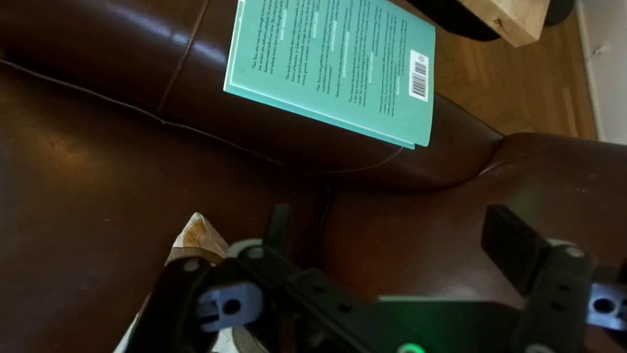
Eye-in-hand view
pixel 297,200 distance to camera: 23 in.
pixel 426,192/pixel 219,121 farther from lens: Pixel 426,192.
depth at pixel 56,274: 17 in.
depth at pixel 585,98: 70 in.
